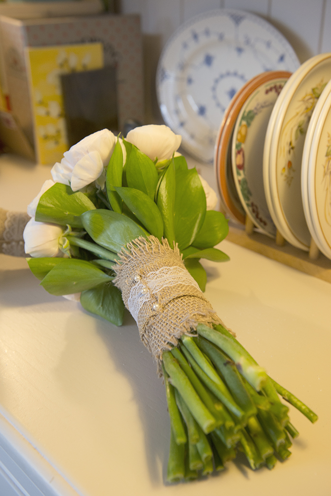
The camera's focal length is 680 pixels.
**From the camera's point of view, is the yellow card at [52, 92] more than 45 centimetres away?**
Yes

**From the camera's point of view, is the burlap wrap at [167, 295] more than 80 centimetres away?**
No

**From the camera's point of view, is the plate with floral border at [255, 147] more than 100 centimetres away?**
No

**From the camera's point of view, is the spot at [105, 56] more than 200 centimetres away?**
No

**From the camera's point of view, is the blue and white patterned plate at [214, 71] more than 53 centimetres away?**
Yes

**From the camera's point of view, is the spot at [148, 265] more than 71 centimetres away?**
No

